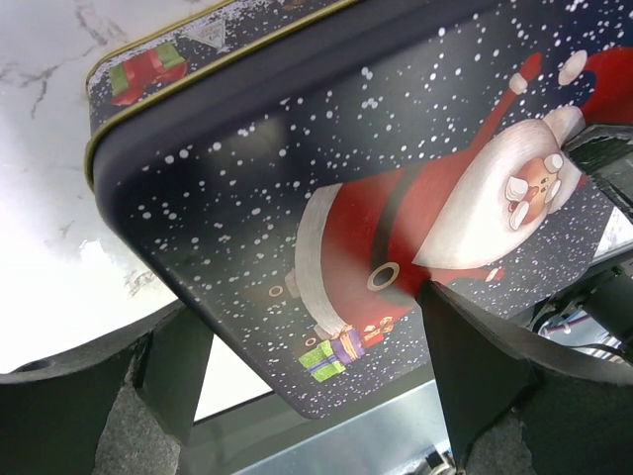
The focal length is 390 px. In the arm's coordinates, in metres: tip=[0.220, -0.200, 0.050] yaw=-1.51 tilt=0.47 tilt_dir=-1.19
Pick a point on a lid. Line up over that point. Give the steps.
Lid: pixel (326, 198)
Going straight down, the gripper lands at: (317, 287)
Error right in the picture ≈ -0.007 m (as if seen from straight overhead; perspective puts the point's pixel right of the landing spot)
Error up in the picture ≈ 0.058 m
Picture right, in the arm's axes = (cos(yaw), sin(yaw)) = (cos(-1.51), sin(-1.51)) = (0.061, -0.998)
Picture up, in the arm's axes = (-sin(yaw), cos(yaw)) = (0.998, 0.061)
Move = error right * picture right + error up * picture up = -0.007 * (0.061, -0.998) + 0.058 * (0.998, 0.061) = (0.057, 0.011) m
New position = tip + move = (0.220, -0.200) + (0.057, 0.011) = (0.277, -0.189) m
Distance to move = sqrt(0.057^2 + 0.011^2) = 0.058 m
Lined up already (within 0.02 m)? 0.058 >= 0.02, so no
